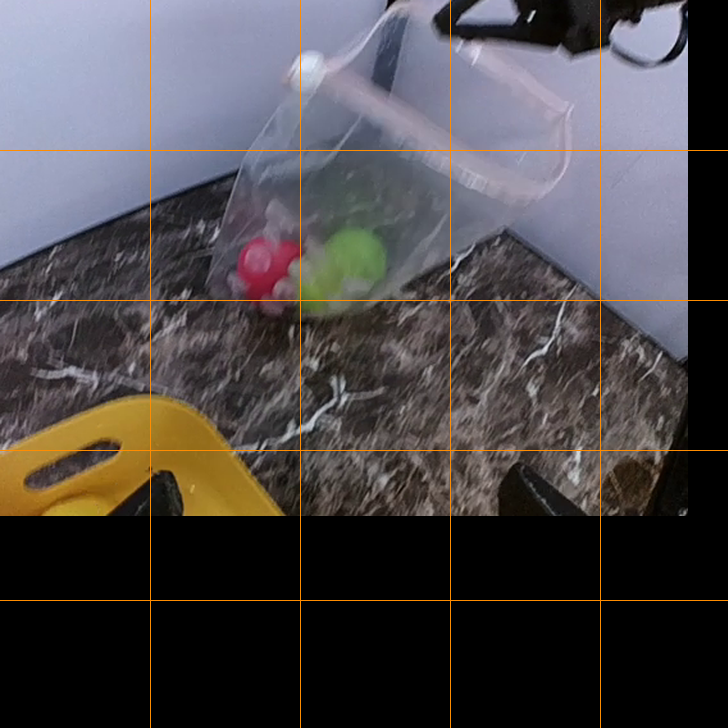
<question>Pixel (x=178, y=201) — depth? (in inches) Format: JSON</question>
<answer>{"value_in": 23.1}</answer>
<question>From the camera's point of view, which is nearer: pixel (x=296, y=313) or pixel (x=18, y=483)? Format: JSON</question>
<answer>{"value": "pixel (x=18, y=483)"}</answer>
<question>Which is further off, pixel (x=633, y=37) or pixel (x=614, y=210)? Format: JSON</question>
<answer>{"value": "pixel (x=614, y=210)"}</answer>
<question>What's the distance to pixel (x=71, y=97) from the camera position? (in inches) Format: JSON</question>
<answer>{"value_in": 16.8}</answer>
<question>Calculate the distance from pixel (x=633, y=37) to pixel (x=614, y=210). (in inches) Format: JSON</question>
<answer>{"value_in": 10.2}</answer>
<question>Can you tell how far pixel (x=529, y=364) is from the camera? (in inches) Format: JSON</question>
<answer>{"value_in": 18.6}</answer>
